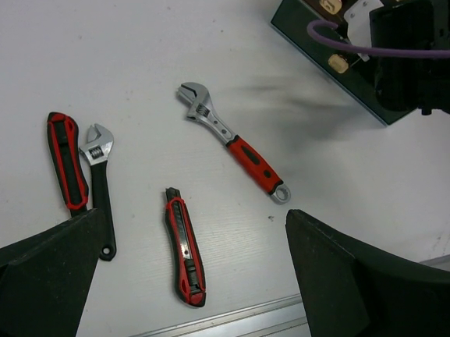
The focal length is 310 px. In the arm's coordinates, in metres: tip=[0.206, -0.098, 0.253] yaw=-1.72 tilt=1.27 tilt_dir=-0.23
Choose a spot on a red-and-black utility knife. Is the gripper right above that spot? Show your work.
Red-and-black utility knife: at (190, 275)
Where the gripper would land: (148, 269)
Gap right in the image ≈ 0.052 m
Gap up in the image ≈ -0.007 m
Image right, in the arm's axes = (cos(yaw), sin(yaw)) = (cos(-1.72), sin(-1.72)) = (-0.149, -0.989)
Image up, in the arm's axes = (-sin(yaw), cos(yaw)) = (0.989, -0.149)
Move = gap right × image right + gap up × image up = 0.052 × (-0.149, -0.989) + (-0.007) × (0.989, -0.149) = (-0.015, -0.050) m
Goal = tip + move = (0.206, -0.098) + (-0.015, -0.050) = (0.191, -0.148) m
Distance to move = √((-0.015)² + (-0.050)²) = 0.052 m
Lined up (within 0.02 m)? 0.052 ≥ 0.02, so no
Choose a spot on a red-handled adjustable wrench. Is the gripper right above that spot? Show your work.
Red-handled adjustable wrench: at (193, 94)
Where the gripper would land: (148, 269)
Gap right in the image ≈ 0.051 m
Gap up in the image ≈ 0.273 m
Image right, in the arm's axes = (cos(yaw), sin(yaw)) = (cos(-1.72), sin(-1.72)) = (-0.149, -0.989)
Image up, in the arm's axes = (-sin(yaw), cos(yaw)) = (0.989, -0.149)
Move = gap right × image right + gap up × image up = 0.051 × (-0.149, -0.989) + 0.273 × (0.989, -0.149) = (0.262, -0.091) m
Goal = tip + move = (0.206, -0.098) + (0.262, -0.091) = (0.468, -0.189) m
Distance to move = √(0.262² + (-0.091)²) = 0.277 m
Lined up (within 0.02 m)? 0.277 ≥ 0.02, so no
